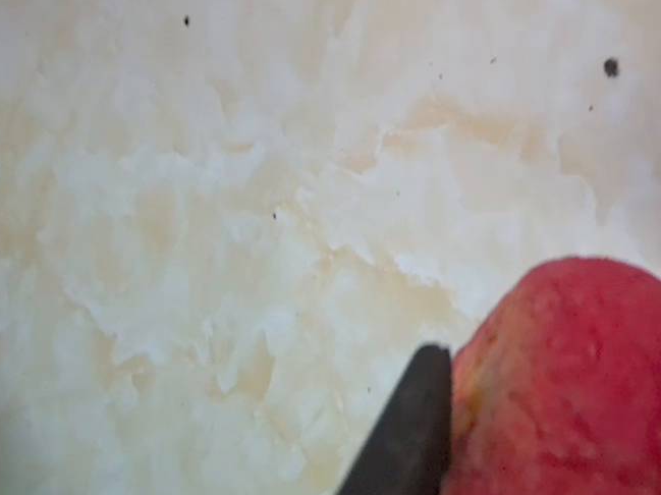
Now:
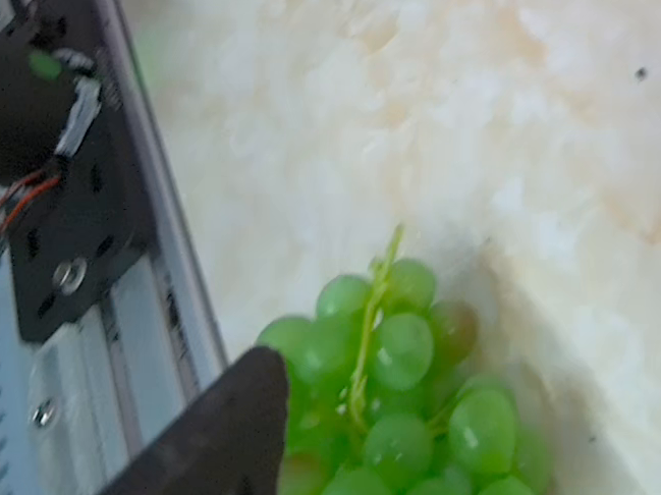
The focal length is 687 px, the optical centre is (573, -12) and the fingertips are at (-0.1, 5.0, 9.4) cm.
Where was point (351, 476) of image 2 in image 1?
out of view
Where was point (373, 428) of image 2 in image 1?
out of view
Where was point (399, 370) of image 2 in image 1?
out of view
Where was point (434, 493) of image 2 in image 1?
out of view
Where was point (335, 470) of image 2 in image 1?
out of view
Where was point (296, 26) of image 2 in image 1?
[162, 412]
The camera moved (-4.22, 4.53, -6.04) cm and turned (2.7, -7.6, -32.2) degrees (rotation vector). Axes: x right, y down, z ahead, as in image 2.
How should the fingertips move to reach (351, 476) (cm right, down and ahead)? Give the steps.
Match in image 1: out of view, so can't triangulate
Depth by eye ~ 16.6 cm
Right of the camera ~ -5.4 cm
Down from the camera ~ 11.0 cm
Offset = (right, down, depth) - fingertips = (-5.4, 11.0, 16.6) - (-0.1, 5.0, 9.4) = (-5.3, 6.0, 7.2) cm
Would the fingertips close on that exact spot? no
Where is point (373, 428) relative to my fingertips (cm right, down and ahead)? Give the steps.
Match in image 1: out of view, so can't triangulate
Depth by eye ~ 18.2 cm
Right of the camera ~ -5.3 cm
Down from the camera ~ 10.9 cm
Offset = (right, down, depth) - fingertips = (-5.3, 10.9, 18.2) - (-0.1, 5.0, 9.4) = (-5.2, 5.9, 8.8) cm
Would the fingertips close on that exact spot? no
